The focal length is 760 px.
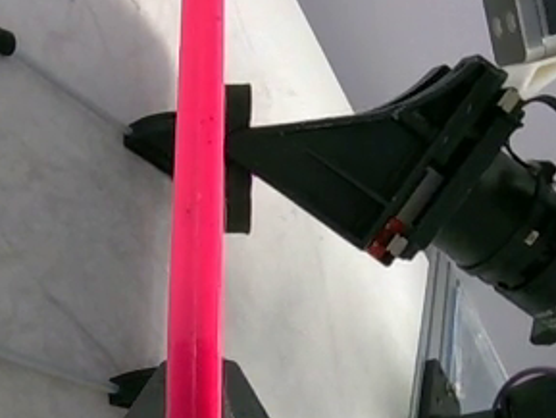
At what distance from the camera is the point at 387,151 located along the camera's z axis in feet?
1.18

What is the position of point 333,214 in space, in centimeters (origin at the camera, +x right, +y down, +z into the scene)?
(2.6, 0.3, 36.1)

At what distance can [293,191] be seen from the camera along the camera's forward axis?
1.185ft

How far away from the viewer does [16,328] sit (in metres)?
0.31

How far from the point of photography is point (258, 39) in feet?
2.11

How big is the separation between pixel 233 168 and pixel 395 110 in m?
0.08

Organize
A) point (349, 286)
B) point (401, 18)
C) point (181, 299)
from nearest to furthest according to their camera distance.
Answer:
point (181, 299)
point (349, 286)
point (401, 18)

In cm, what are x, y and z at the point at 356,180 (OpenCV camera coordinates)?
(3.6, -1.3, 35.9)

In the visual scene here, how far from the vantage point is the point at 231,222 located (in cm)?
37.1

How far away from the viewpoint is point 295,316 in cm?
53.5

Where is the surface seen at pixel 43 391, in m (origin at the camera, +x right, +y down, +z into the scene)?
(-0.100, 0.077, 0.307)

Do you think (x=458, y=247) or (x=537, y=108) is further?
(x=537, y=108)

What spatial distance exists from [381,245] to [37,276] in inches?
6.30

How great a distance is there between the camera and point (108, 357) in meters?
0.35

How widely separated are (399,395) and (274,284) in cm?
21.7

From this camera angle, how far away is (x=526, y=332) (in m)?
0.96

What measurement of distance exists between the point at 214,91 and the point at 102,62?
13.18 inches

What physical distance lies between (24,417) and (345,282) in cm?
38.5

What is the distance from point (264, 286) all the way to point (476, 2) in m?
0.42

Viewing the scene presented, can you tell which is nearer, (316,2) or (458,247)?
(458,247)

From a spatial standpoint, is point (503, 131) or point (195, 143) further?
point (503, 131)

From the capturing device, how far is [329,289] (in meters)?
0.61

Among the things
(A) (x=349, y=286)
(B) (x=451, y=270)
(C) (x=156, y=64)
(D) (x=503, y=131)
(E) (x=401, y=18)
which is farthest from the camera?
(B) (x=451, y=270)
